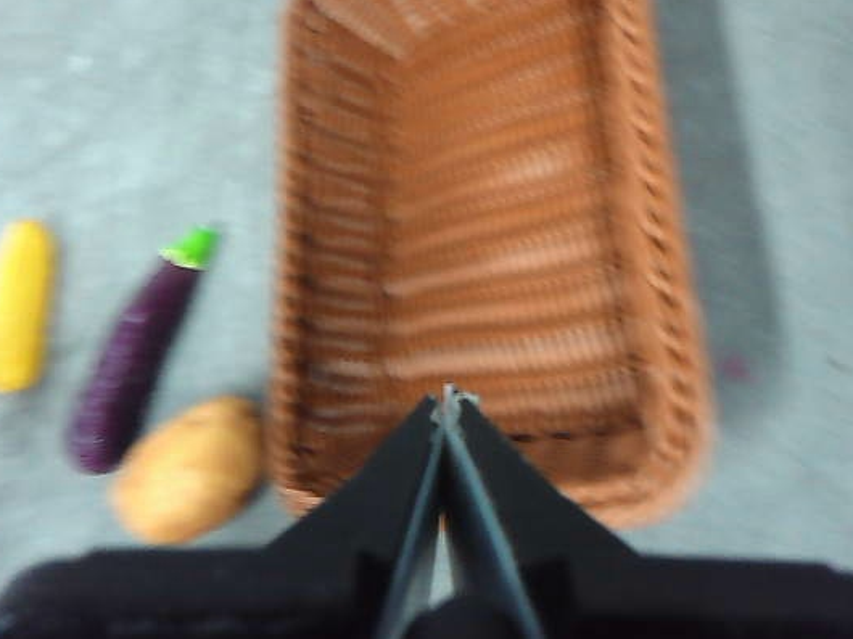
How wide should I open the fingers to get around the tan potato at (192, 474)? 80mm
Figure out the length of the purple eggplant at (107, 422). My estimate is 156mm.
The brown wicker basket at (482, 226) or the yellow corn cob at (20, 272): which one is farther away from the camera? I think the yellow corn cob.
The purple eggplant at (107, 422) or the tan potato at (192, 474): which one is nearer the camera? The tan potato is the nearer one.
